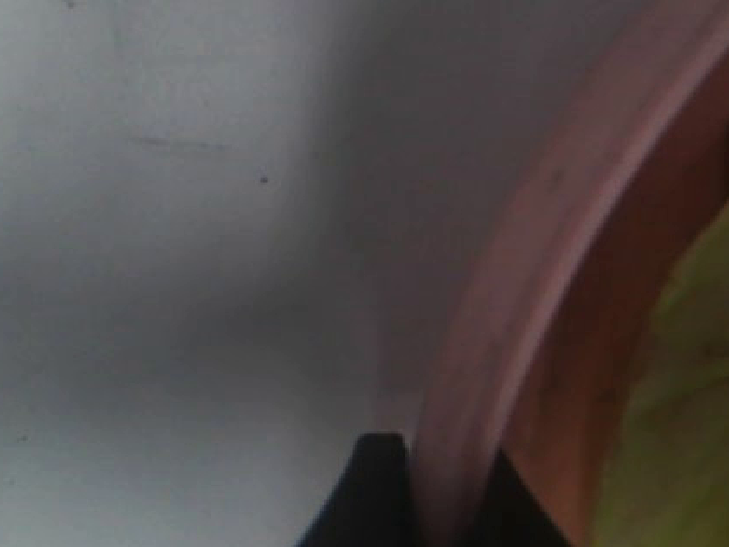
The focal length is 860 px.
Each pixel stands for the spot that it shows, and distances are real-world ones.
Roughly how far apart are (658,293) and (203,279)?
6.5 cm

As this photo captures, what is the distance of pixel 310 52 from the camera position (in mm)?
121

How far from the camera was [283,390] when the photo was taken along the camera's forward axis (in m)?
0.139

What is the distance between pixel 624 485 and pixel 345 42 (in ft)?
0.239

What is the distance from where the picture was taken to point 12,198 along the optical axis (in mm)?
120

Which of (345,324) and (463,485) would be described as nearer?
(463,485)

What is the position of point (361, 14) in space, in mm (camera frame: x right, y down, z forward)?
(0, -36, 121)

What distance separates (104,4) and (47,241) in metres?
0.033

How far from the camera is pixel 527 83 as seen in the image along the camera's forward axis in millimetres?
130

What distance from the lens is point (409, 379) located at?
0.144m

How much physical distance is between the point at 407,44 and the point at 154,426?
0.070 m

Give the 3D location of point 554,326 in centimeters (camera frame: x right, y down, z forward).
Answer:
(2.5, 0.7, 11.2)

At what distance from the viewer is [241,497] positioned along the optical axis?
145 millimetres

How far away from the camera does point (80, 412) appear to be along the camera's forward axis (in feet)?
0.436

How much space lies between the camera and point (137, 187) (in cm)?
12.3

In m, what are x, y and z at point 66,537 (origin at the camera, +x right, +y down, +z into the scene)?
(-0.046, 0.041, 0.140)

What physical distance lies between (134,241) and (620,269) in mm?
68

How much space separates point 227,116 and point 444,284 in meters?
0.043

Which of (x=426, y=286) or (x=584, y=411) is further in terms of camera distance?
(x=426, y=286)

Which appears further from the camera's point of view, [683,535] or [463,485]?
[683,535]

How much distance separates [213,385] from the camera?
0.447 feet
